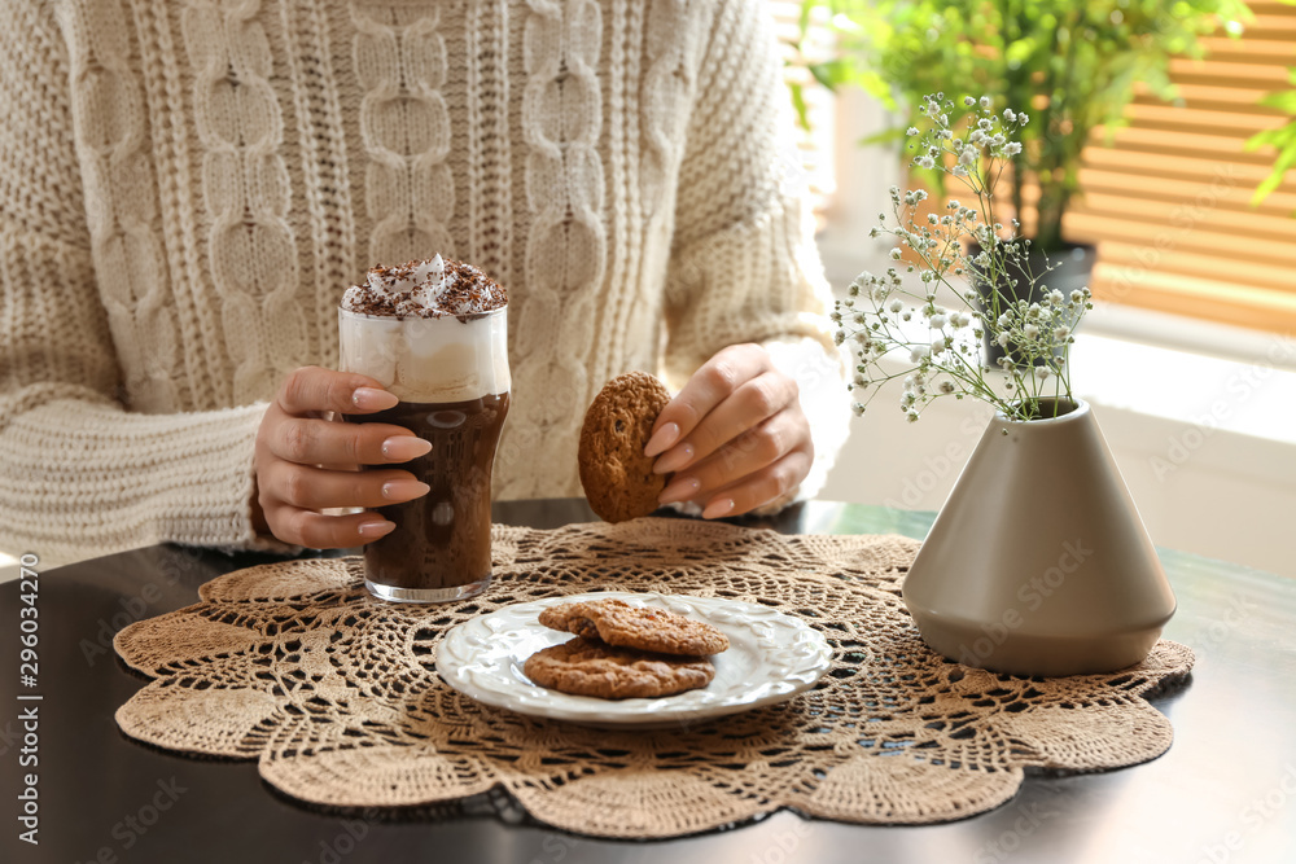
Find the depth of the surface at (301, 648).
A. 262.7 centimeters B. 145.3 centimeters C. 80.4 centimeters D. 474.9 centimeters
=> C
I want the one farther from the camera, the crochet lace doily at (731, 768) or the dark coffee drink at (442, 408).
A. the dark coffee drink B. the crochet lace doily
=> A
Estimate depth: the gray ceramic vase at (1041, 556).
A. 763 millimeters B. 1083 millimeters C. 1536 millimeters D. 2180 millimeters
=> A
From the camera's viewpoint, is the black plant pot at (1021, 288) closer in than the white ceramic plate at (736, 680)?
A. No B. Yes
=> A
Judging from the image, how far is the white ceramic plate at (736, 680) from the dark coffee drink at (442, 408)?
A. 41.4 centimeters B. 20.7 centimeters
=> B
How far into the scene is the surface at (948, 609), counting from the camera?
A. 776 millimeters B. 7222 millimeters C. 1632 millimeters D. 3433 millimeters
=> A
